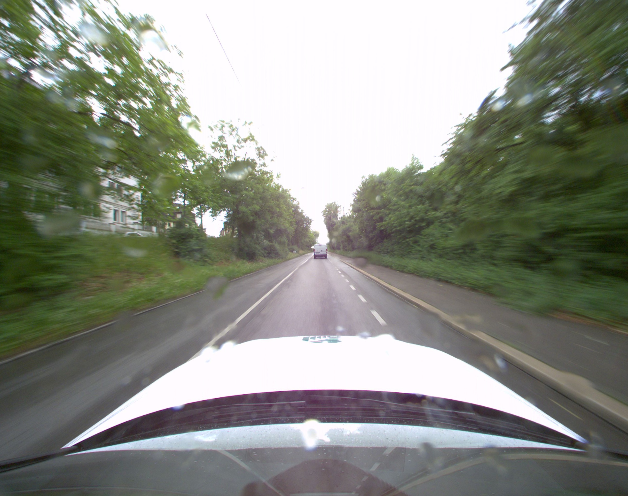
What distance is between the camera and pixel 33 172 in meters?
5.12

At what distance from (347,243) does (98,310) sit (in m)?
35.2

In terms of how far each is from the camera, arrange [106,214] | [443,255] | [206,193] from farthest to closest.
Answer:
[206,193]
[443,255]
[106,214]

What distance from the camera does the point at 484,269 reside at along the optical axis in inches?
264

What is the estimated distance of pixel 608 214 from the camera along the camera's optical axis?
438 cm

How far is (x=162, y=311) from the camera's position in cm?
700

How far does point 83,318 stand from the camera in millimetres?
5490

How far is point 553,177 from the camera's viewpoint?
5315 mm

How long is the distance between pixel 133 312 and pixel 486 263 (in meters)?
10.3

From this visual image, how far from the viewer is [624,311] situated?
350 centimetres

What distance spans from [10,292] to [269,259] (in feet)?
85.0

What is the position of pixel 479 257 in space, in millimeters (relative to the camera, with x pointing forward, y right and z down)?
(7714, 5275, 354)

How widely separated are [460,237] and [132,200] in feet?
53.6

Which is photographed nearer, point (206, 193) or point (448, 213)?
point (448, 213)

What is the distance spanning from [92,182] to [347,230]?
93.8ft

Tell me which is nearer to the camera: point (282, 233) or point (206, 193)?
point (206, 193)

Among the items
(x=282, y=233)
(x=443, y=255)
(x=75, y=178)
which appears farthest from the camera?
(x=282, y=233)

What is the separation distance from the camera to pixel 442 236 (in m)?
10.1

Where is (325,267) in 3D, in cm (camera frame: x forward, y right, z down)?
(1815, 52, 161)

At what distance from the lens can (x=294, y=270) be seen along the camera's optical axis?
16.4 m

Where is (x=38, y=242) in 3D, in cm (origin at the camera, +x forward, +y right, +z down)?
(471, -561, -8)

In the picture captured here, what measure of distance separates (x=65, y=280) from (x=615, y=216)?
11.1 meters
